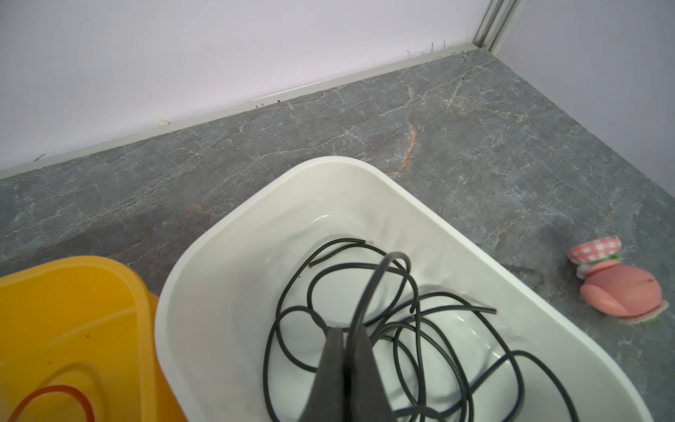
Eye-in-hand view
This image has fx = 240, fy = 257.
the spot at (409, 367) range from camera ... 6.8 inches.
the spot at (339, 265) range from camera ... 8.0 inches.
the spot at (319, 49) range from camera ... 12.8 inches.
